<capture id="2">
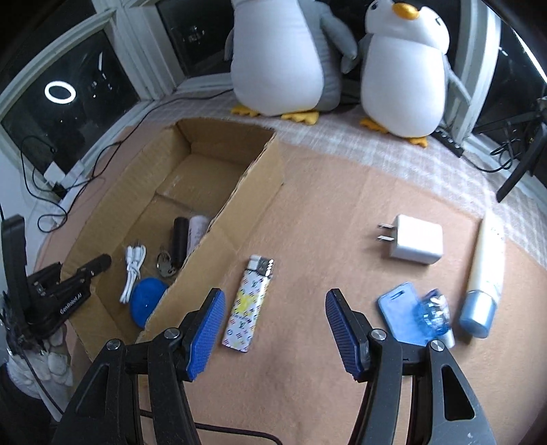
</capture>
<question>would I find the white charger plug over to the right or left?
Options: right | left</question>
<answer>right</answer>
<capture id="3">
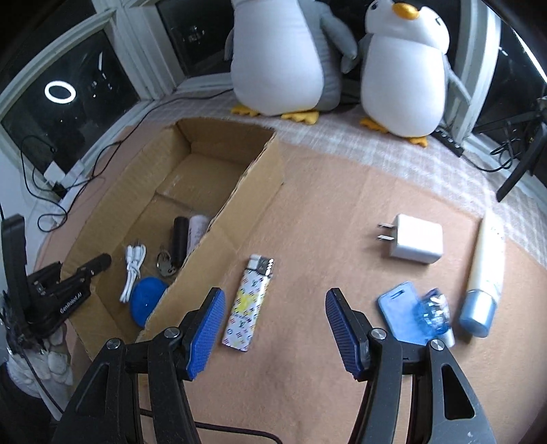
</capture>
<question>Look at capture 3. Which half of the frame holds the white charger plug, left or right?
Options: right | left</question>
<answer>right</answer>
